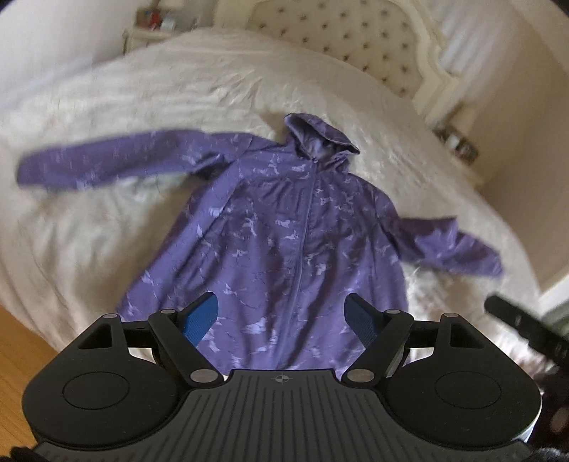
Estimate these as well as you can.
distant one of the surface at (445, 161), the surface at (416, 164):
the surface at (445, 161)
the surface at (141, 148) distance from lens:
42cm
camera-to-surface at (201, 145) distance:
46cm
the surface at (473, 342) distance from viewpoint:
7cm
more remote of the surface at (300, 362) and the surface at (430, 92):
the surface at (430, 92)
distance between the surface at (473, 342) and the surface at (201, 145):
49cm
